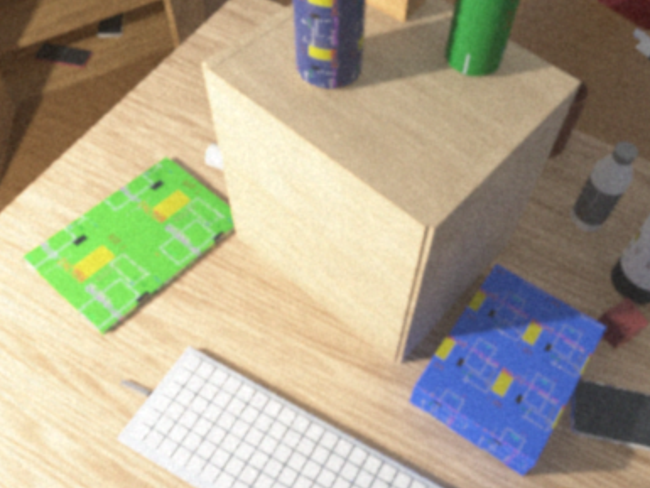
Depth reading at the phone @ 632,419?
30.5 inches.

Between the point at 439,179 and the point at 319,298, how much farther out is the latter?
Roughly 10.3 inches farther from the camera.

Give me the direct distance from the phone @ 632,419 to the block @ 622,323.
4.7 inches

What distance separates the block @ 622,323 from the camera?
Estimated at 31.8 inches.

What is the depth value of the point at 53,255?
About 35.4 inches from the camera.

